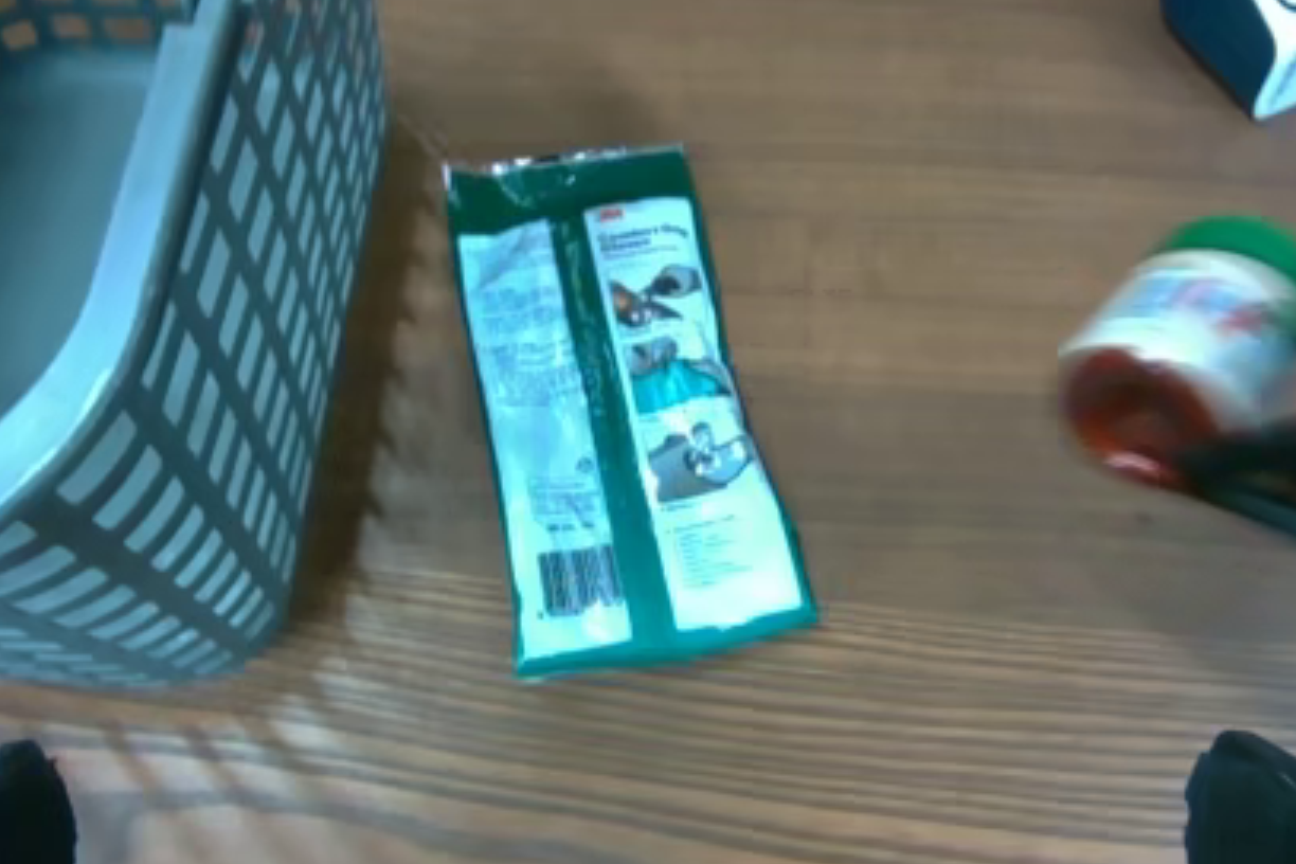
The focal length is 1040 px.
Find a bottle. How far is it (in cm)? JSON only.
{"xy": [1183, 354], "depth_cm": 33.2}
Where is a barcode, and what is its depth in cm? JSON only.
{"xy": [576, 573], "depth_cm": 47.2}
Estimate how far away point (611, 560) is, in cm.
47.6
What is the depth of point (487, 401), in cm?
51.3
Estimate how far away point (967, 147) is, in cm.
61.5
